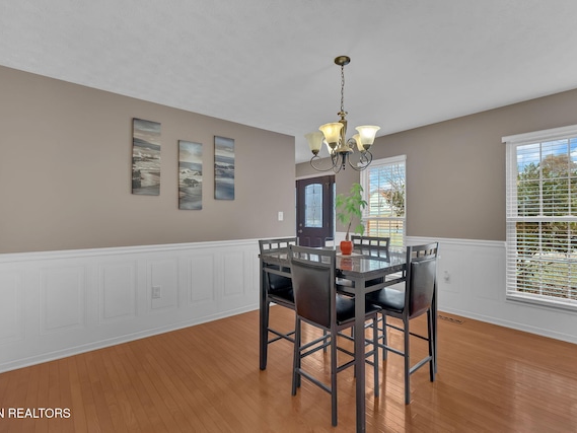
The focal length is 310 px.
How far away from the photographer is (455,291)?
3.81 m

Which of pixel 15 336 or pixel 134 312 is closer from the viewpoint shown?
pixel 15 336

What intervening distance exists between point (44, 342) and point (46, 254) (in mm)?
775

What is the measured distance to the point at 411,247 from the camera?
204 cm

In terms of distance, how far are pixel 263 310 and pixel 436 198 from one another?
282 cm

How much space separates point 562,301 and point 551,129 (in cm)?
177

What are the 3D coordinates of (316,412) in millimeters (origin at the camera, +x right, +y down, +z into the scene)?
(189, 1280, 1993)

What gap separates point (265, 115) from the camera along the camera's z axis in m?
3.77

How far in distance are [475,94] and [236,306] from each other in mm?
3683

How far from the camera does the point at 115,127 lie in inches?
125

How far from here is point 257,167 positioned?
4.32m

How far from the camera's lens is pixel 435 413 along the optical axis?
1929 mm

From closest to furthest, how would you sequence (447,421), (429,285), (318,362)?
(447,421) < (429,285) < (318,362)

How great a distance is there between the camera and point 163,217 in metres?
3.51

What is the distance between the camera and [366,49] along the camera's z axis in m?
2.26

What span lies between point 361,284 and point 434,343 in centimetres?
102

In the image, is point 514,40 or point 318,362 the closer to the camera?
point 514,40

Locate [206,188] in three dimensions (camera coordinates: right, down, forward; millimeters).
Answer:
(-1007, -352, 3834)

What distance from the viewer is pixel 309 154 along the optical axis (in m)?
5.69

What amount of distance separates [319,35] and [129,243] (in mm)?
2690

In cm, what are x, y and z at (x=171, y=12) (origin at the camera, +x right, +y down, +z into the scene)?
(-72, -126, 193)

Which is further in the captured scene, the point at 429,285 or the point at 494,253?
the point at 494,253

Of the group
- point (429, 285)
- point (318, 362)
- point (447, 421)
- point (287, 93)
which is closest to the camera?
point (447, 421)
